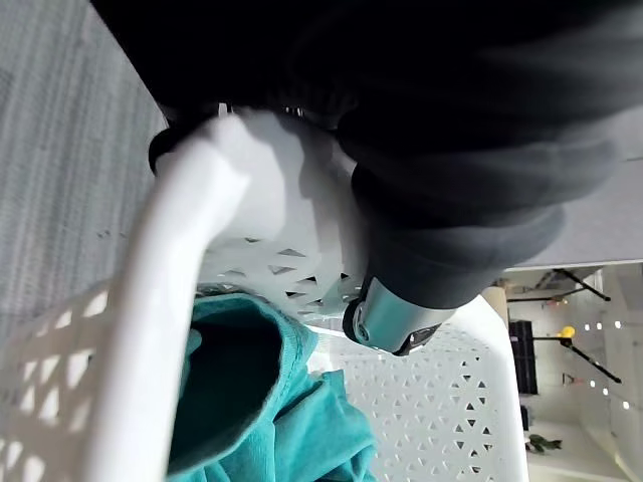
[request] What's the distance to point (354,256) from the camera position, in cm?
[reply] That's 8.7 centimetres.
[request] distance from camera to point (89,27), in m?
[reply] 0.571 metres, roughly.
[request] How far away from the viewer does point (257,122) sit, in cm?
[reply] Looks like 6.7 centimetres.
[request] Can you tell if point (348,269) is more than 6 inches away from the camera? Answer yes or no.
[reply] no
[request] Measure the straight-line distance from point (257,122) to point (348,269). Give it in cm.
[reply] Roughly 4.6 centimetres in a straight line.
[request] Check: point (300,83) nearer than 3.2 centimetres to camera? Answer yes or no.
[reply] no
